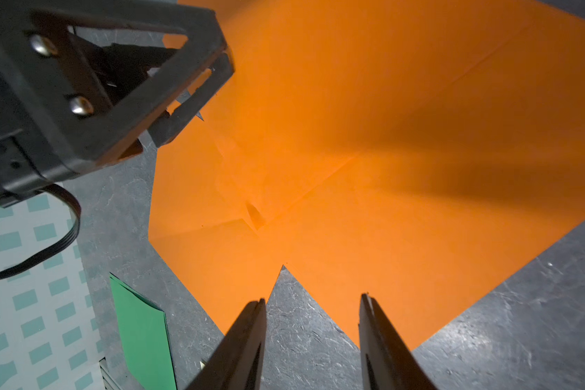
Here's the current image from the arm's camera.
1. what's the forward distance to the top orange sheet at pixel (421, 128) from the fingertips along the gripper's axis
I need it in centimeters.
6.0
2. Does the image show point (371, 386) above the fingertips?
no
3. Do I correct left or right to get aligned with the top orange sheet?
right
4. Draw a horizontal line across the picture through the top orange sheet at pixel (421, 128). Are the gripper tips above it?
no
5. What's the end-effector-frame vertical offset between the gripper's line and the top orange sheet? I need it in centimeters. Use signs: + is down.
-5.9
